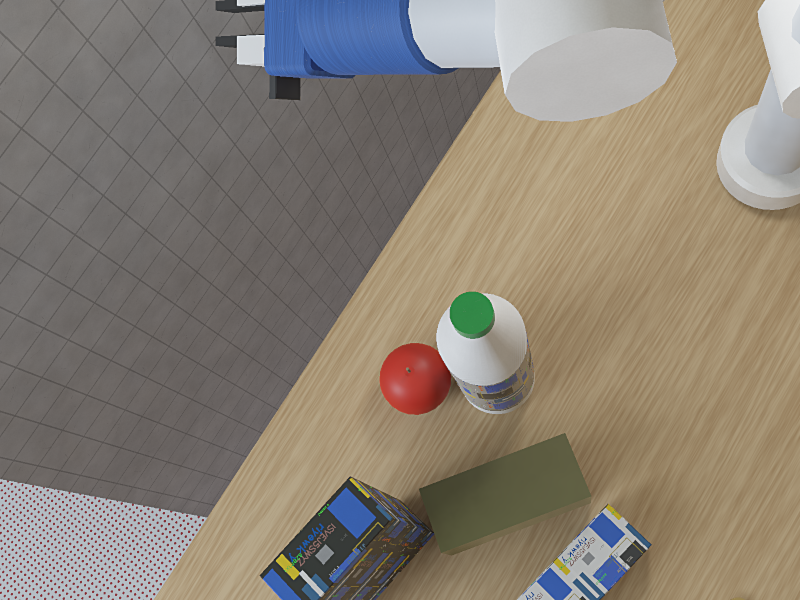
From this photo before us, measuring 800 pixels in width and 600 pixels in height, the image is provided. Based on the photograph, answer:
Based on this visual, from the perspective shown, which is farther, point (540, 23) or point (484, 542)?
point (484, 542)

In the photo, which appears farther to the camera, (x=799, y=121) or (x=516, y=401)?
(x=516, y=401)

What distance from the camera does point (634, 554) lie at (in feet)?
2.350

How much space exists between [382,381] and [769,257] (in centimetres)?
35.2

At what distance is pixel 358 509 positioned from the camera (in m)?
0.615

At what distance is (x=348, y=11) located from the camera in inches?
17.17

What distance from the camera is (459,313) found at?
2.050 feet

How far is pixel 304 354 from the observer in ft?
5.539

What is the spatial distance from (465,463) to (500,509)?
8.4 centimetres

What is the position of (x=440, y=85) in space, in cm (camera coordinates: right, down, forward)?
(7.1, -37.4, 161.4)

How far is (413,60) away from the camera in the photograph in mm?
428

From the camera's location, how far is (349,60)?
456mm

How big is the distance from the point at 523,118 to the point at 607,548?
0.404m

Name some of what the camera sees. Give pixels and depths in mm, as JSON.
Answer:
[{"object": "block", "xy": [505, 495], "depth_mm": 723}, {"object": "box", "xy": [348, 547], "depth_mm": 609}]

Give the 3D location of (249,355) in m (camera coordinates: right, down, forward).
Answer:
(-0.243, 0.090, 1.491)

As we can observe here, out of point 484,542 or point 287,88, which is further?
point 484,542

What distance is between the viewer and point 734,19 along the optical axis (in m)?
0.873

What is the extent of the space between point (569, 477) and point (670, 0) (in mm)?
478
